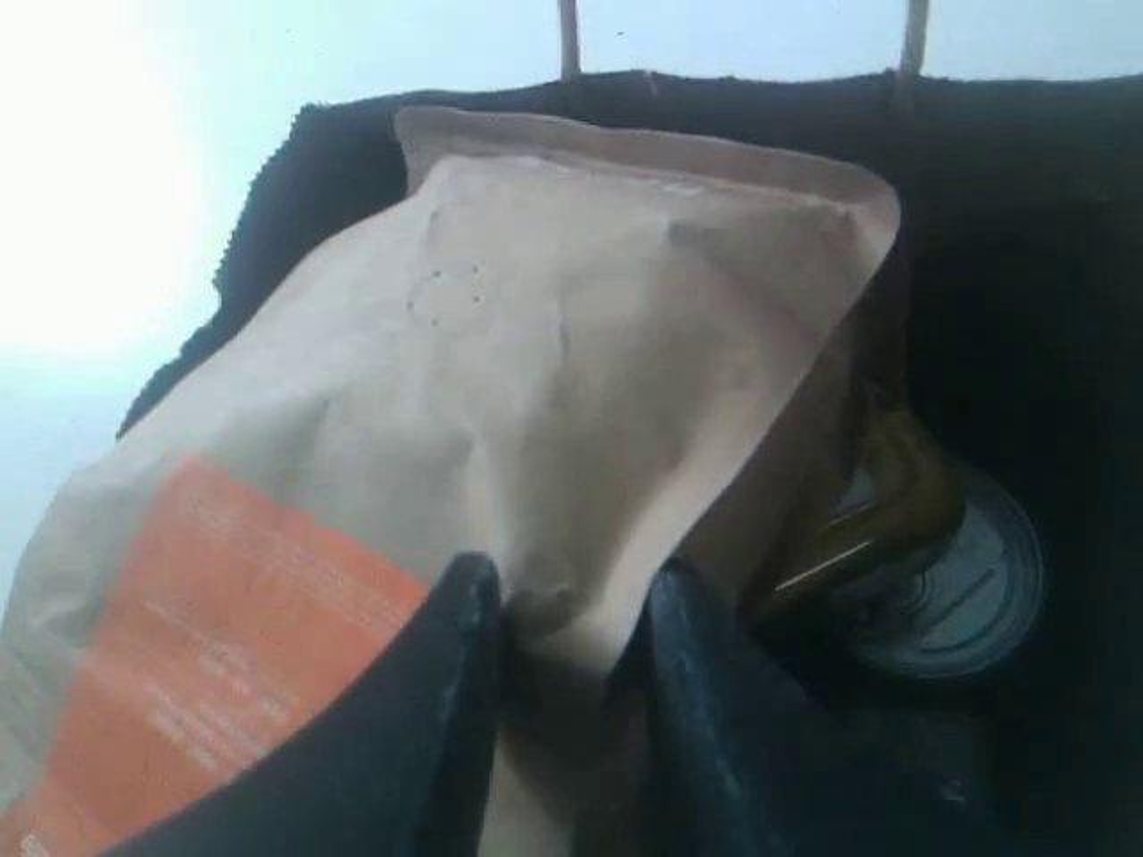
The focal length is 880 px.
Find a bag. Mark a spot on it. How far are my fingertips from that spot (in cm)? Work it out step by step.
Where the fingertips would meet: pixel (566, 623), depth ≈ 12.0 cm
Bag: pixel (568, 366), depth ≈ 13.7 cm
Ahead = object depth − fingertip depth = 13.7 − 12.0 = 1.7 cm
Right of the fingertips ≈ 0.0 cm
Down from the fingertips ≈ -3.5 cm
Straight-line distance = √(ahead² + right² + down²) = √(1.7² + 0.0² + (-3.5)²) = 3.9 cm
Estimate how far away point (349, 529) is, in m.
0.139
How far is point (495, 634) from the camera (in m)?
0.108
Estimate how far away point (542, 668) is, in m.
0.114
